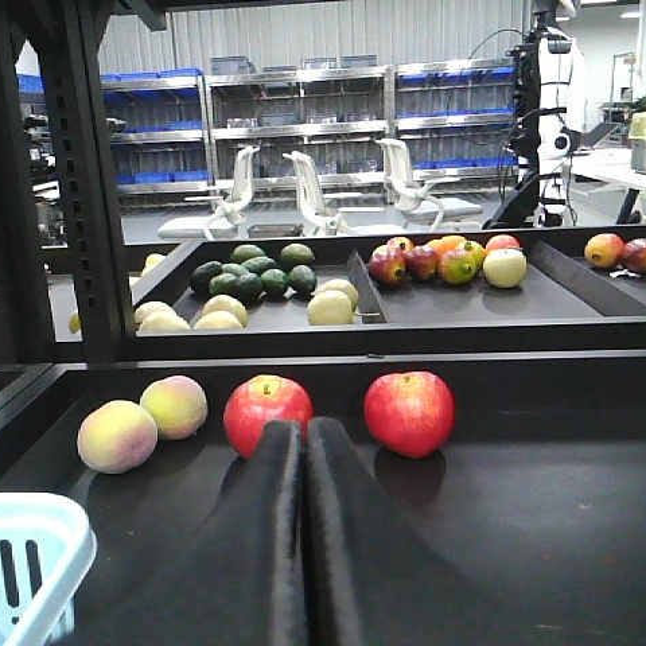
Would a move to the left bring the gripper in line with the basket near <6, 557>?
Yes.
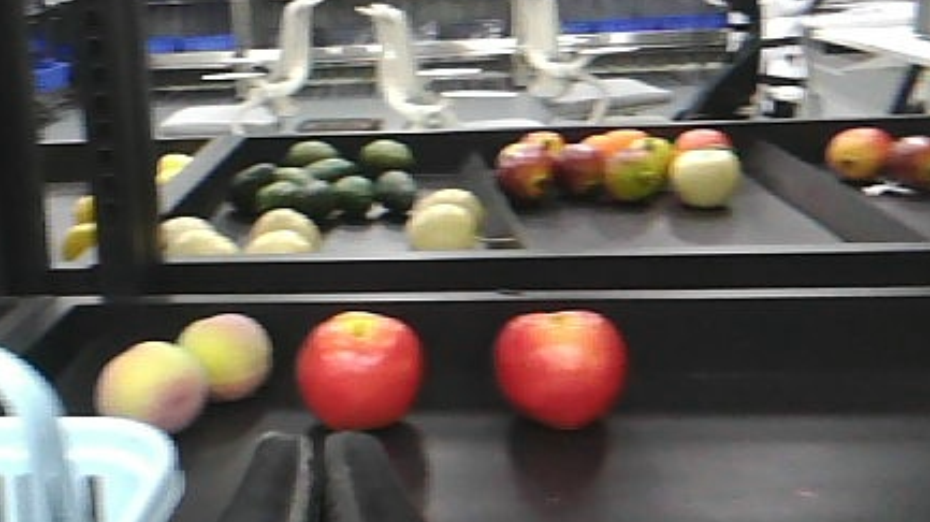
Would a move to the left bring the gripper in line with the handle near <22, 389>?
Yes.
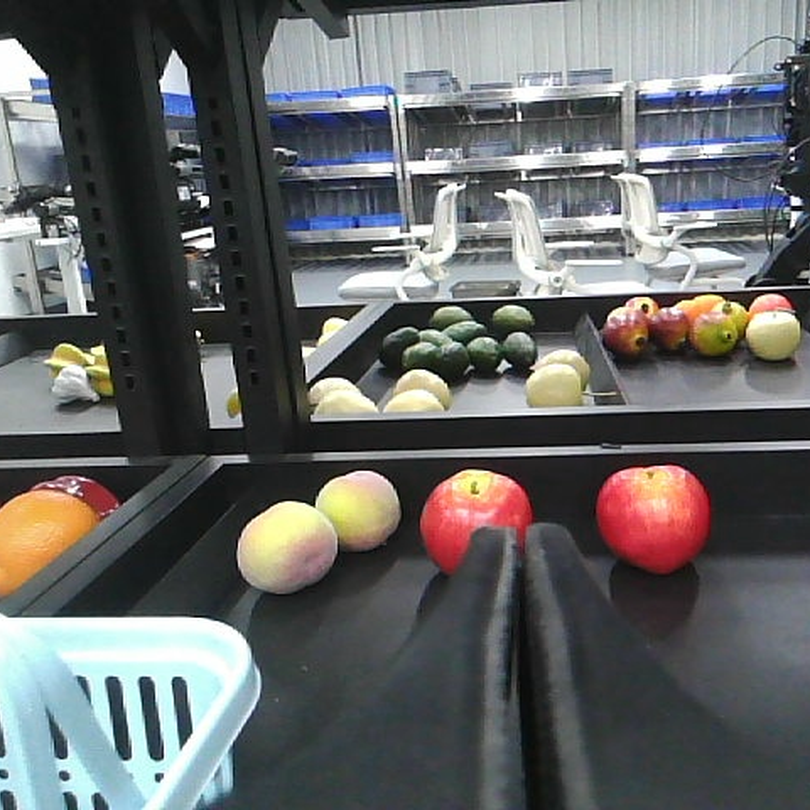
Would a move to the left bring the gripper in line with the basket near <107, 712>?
Yes.
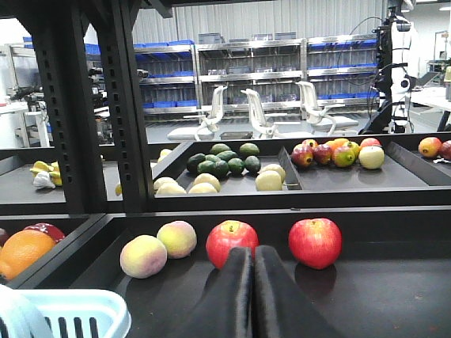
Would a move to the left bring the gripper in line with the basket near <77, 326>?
Yes.
